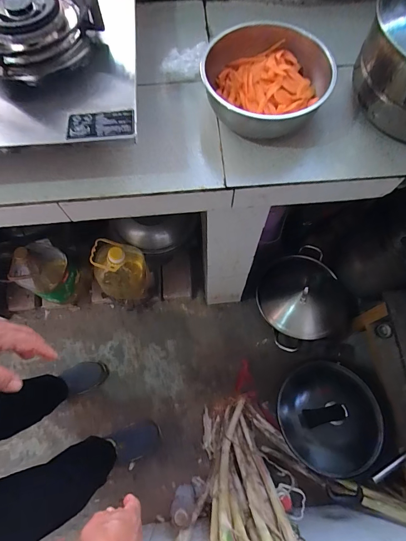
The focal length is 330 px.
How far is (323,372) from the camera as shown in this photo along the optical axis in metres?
1.074

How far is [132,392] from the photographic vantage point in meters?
1.168

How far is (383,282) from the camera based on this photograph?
1.021m

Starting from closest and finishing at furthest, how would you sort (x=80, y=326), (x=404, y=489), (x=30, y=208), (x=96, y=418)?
(x=30, y=208) → (x=404, y=489) → (x=96, y=418) → (x=80, y=326)

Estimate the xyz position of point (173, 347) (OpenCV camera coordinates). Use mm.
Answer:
(-111, 289, 1228)

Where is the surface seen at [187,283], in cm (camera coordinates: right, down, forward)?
(-5.8, 4.9, 124.4)

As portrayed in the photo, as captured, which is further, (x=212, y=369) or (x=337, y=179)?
(x=212, y=369)

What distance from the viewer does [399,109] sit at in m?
0.532

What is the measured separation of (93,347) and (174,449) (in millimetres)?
452

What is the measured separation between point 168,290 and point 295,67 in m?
0.851

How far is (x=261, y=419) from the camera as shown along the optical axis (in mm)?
1125

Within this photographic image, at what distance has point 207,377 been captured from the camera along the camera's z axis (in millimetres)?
1183

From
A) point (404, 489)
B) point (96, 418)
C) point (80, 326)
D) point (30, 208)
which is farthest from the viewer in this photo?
point (80, 326)

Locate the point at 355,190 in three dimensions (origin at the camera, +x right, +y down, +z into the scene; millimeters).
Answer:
(271, -143, 586)

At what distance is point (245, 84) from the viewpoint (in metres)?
0.566

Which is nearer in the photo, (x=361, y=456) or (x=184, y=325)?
(x=361, y=456)

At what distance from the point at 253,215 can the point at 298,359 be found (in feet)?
2.258

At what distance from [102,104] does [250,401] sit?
3.270 feet

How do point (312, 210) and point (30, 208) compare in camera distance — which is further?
point (312, 210)

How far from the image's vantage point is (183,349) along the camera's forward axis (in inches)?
48.16

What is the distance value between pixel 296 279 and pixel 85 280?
0.771 meters

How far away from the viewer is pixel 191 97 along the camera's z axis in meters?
0.625

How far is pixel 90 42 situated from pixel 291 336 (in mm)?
964
